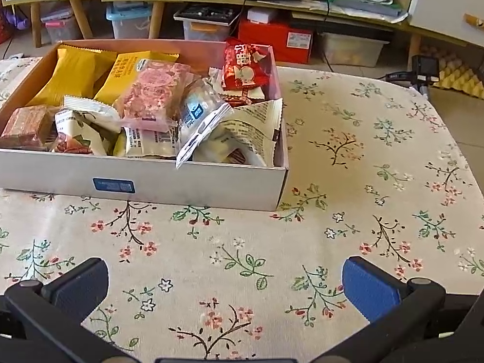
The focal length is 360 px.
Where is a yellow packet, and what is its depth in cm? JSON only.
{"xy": [129, 65], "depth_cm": 33.3}
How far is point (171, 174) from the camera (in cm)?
24.8
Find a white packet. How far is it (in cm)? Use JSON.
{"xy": [77, 138], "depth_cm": 25.9}
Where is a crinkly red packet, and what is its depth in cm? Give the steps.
Location: (242, 72)
Edge pixels: (224, 64), (261, 66)
Size in the image = sqrt((261 - 224)^2 + (66 - 64)^2) = 37 px
Actual size ≈ 3.7 cm
Distance = focal length * actual size / size in the image = 360 * 3.7 / 37 = 36.0 cm
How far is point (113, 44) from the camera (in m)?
0.377
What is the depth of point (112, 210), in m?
0.264
